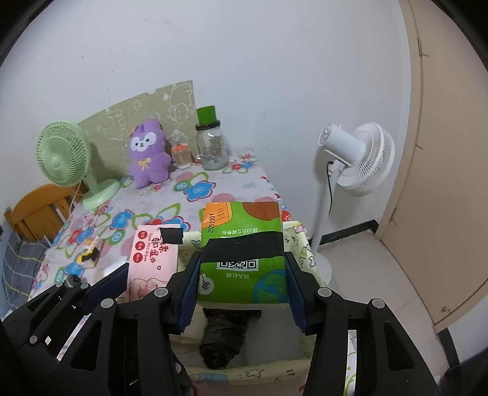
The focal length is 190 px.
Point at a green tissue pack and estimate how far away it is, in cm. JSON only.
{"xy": [243, 274], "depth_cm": 9.8}
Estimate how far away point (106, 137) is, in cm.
52.2
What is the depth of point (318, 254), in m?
1.061
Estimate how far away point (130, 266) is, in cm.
12.1
